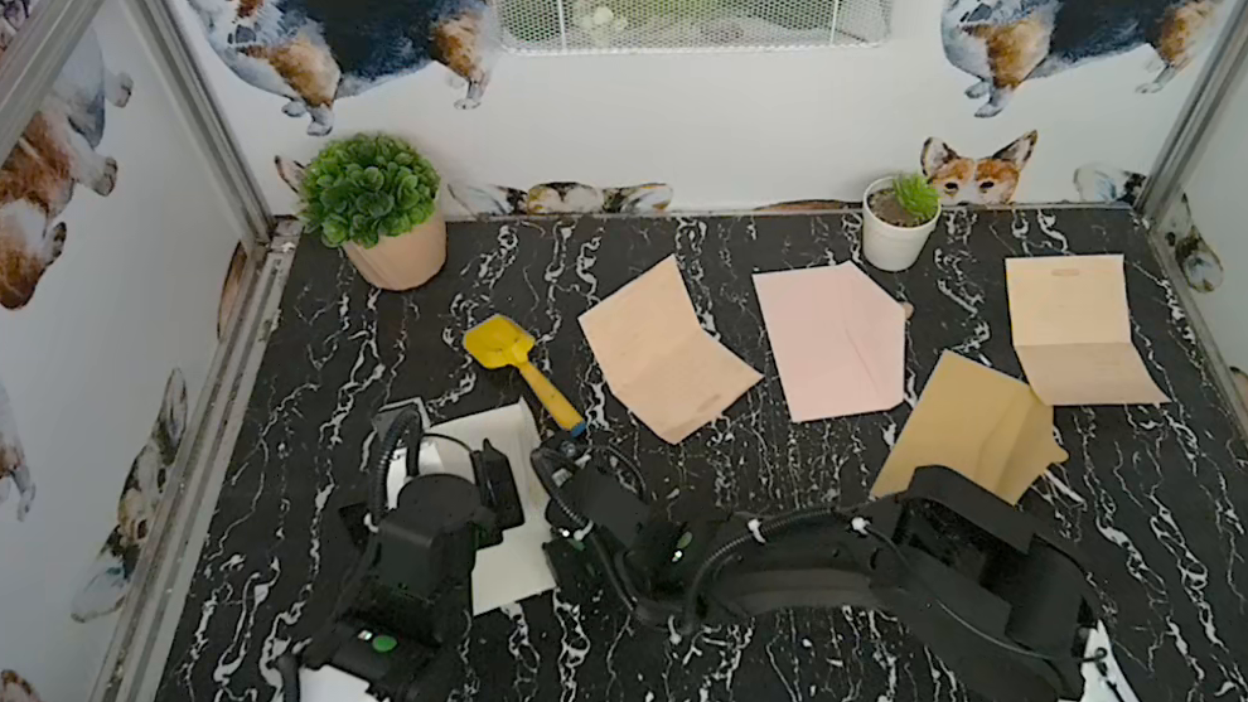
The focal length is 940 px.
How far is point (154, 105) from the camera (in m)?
1.042
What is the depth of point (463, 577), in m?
0.666
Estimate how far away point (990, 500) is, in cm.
57.6
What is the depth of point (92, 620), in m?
0.906
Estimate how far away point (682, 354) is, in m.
1.106
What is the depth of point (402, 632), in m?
0.637
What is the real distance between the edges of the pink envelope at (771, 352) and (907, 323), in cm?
16.2
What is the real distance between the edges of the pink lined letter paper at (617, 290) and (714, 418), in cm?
18.1
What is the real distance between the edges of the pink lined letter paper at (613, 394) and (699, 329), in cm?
13.0
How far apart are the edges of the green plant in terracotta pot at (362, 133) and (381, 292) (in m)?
0.196
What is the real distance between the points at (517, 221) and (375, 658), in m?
0.724
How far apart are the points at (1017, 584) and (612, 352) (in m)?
0.572
